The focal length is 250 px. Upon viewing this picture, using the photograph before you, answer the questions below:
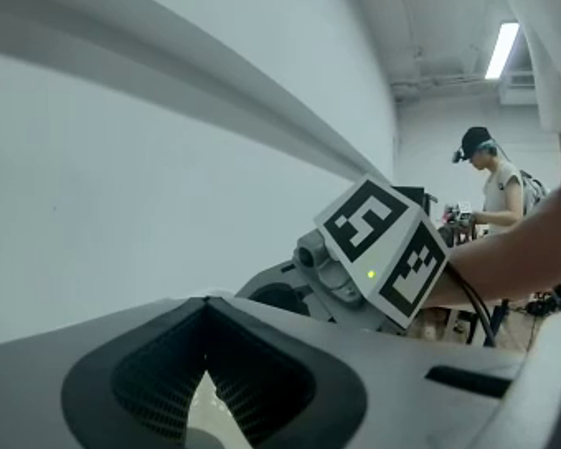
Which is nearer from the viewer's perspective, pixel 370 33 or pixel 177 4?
pixel 177 4

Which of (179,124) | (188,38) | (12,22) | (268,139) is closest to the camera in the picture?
(12,22)

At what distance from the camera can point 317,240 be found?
0.212m

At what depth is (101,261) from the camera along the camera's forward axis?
0.455m

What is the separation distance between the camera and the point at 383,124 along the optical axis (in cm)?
243.9

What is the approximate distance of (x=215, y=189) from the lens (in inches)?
28.16

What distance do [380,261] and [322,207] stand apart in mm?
1339

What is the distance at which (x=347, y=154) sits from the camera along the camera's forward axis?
1.613 m

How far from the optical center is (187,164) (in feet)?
1.988

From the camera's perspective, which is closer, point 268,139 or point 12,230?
point 12,230

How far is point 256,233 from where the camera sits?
3.096ft

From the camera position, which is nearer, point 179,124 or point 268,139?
point 179,124

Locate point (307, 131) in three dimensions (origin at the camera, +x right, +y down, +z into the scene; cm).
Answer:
(14.4, -43.8, 116.3)

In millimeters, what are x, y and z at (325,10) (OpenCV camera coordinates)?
(305, -1061, 1025)

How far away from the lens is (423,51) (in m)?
2.480

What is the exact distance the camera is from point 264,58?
606mm

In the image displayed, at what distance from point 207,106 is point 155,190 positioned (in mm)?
288

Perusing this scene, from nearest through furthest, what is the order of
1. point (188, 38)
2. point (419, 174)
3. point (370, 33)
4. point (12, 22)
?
1. point (12, 22)
2. point (188, 38)
3. point (370, 33)
4. point (419, 174)

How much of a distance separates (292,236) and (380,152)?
1.542 m

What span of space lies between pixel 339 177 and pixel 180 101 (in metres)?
1.307

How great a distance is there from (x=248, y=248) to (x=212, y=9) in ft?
2.484

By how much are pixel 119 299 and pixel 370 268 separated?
0.571 metres

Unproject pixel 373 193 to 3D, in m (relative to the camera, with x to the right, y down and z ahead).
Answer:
(0.071, -0.021, 0.193)
